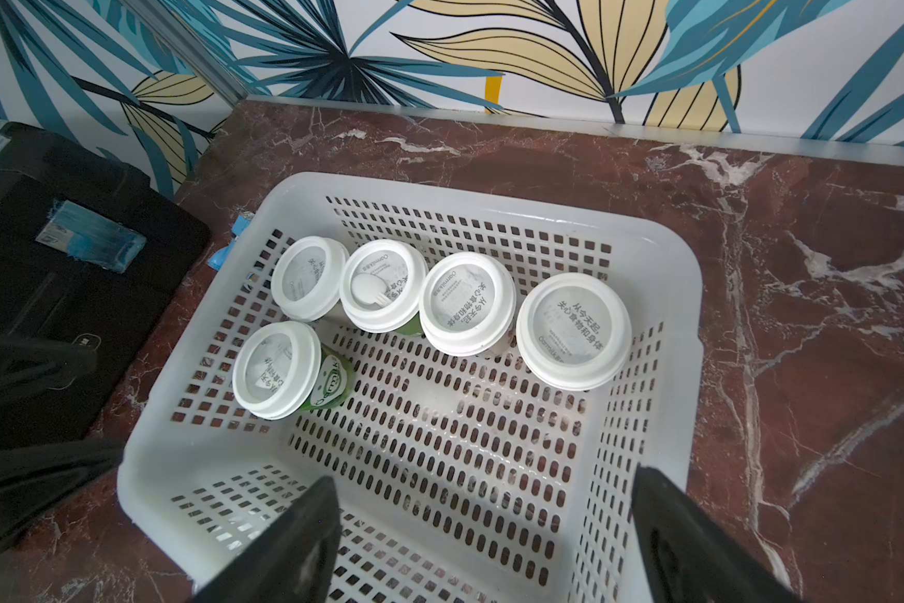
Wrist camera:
- The gripper must shift which way to line up with the yogurt cup at x=573, y=321, left or right?
[1] right [2] left
- 1
- remaining end effector advance to the yogurt cup at x=573, y=321?
[1] 12.9 centimetres [2] 7.0 centimetres
- 1
